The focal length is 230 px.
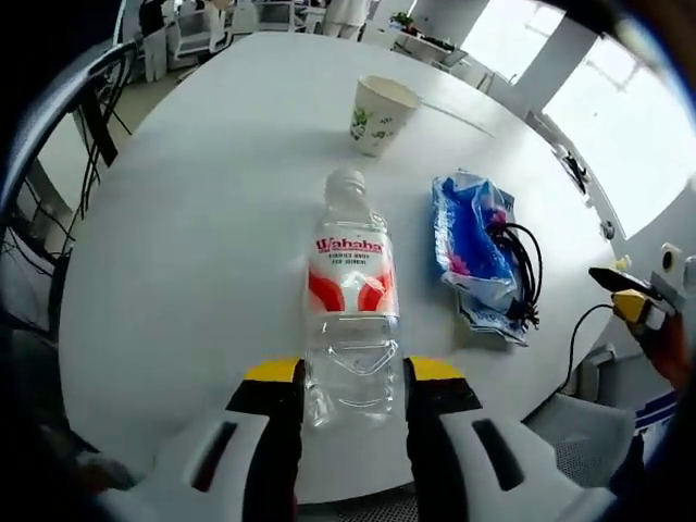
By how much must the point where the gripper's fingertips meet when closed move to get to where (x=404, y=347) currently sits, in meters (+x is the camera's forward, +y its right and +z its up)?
(0.040, 0.040, -0.017)

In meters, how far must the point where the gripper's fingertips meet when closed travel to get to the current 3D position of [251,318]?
0.07

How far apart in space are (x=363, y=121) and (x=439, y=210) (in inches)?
4.75

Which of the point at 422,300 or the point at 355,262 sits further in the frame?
the point at 422,300

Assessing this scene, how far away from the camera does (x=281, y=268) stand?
164 mm

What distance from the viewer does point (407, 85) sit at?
1.410 feet

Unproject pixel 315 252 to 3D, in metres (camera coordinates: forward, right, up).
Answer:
(0.118, -0.020, 0.003)

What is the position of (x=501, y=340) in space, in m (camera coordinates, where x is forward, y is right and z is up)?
(0.192, 0.153, -0.085)

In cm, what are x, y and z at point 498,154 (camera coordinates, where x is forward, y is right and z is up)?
(40.1, 32.2, 23.3)

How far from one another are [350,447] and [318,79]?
506mm

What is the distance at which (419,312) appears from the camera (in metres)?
0.18

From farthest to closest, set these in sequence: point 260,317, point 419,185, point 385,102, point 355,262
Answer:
1. point 419,185
2. point 385,102
3. point 260,317
4. point 355,262

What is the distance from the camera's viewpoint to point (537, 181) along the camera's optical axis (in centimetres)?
44.7

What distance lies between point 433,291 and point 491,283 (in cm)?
5.2

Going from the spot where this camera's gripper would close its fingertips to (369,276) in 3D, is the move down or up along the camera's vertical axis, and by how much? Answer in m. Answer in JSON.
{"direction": "up", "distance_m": 0.042}

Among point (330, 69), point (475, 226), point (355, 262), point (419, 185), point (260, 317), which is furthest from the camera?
point (330, 69)

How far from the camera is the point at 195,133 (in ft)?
0.64

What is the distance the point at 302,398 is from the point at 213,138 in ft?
0.88

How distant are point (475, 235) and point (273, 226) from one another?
0.18 metres

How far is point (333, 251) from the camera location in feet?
0.38

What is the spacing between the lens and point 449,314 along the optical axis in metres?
0.19

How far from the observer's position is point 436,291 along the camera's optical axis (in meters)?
0.19

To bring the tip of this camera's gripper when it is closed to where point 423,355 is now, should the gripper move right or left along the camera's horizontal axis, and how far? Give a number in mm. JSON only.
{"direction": "right", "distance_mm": 57}

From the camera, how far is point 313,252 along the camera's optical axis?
118mm

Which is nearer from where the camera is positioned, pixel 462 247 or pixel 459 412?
pixel 459 412

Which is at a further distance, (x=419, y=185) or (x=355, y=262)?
(x=419, y=185)

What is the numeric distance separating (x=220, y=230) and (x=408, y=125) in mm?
312
